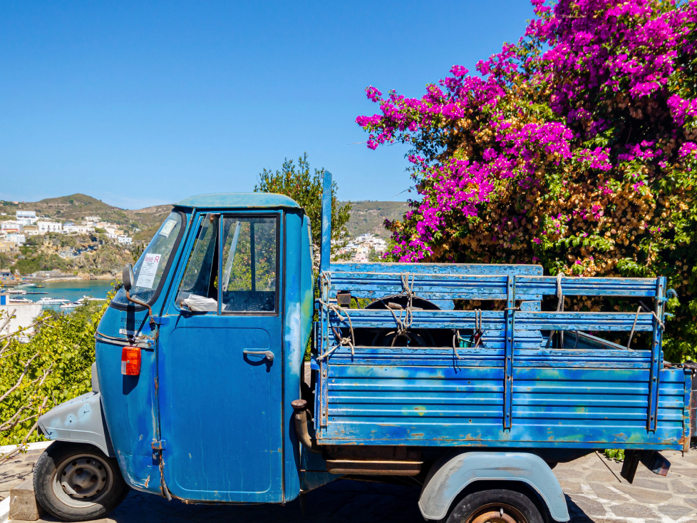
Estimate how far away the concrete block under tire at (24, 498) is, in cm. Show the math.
Opposite edges: (28, 478), (28, 520)
Actual span ≈ 33.8 cm
Span in pixels = 520 - 478 = 42 px
Focal length ≈ 510 px
Depth = focal length × actual span / span in pixels = 510 × 33.8 / 42 = 410.4 cm
